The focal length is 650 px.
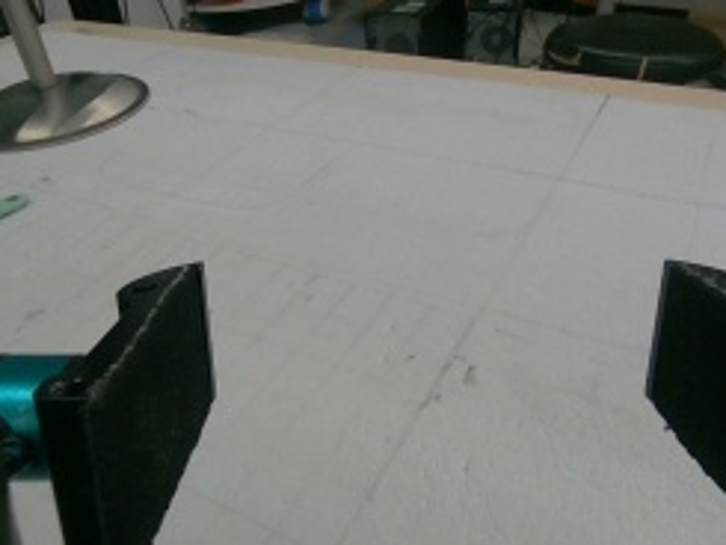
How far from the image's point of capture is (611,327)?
26.2 centimetres

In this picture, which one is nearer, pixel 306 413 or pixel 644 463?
pixel 644 463

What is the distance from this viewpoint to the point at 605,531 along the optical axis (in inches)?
7.54

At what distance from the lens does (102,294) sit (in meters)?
0.304

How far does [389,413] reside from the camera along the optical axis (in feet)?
0.767

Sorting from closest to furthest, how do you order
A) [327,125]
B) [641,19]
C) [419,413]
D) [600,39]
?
[419,413] < [327,125] < [600,39] < [641,19]

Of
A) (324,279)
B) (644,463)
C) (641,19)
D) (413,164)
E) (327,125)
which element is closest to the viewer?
(644,463)

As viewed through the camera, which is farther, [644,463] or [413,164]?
[413,164]

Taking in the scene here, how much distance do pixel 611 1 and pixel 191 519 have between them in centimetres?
203.3

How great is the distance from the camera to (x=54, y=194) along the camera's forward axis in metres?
0.390

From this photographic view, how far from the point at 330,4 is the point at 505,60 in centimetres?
169.2

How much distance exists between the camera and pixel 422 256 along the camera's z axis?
12.26 inches

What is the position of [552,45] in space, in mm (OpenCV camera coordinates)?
(359, -429, 1219)

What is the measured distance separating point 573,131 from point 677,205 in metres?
0.099

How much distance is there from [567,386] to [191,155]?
0.287 metres

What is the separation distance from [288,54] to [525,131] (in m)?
0.255

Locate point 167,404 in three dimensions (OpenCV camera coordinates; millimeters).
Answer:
(-26, 18, 86)

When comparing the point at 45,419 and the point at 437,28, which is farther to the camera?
the point at 437,28

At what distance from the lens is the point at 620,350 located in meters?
0.252

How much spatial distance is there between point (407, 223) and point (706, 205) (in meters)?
0.154

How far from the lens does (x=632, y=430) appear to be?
220 millimetres

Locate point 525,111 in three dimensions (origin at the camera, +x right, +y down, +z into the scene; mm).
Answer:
(111, -110, 440)

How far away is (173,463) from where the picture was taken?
88 mm
